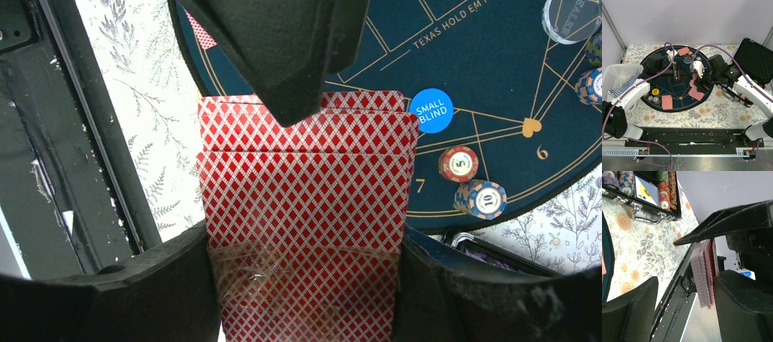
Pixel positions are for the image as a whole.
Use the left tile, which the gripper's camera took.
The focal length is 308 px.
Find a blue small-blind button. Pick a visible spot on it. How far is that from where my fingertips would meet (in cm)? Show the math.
Where the fingertips would meet: at (301, 212), depth ≈ 14.9 cm
Blue small-blind button: at (431, 110), depth ≈ 34.6 cm
Ahead = object depth − fingertip depth = 34.6 − 14.9 = 19.7 cm
Right of the fingertips ≈ 14.5 cm
Down from the fingertips ≈ -9.0 cm
Total distance = √(ahead² + right² + down²) = √(19.7² + 14.5² + (-9.0)²) = 26.1 cm
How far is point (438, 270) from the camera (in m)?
0.071
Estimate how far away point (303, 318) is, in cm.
10.9
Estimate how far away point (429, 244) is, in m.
0.094
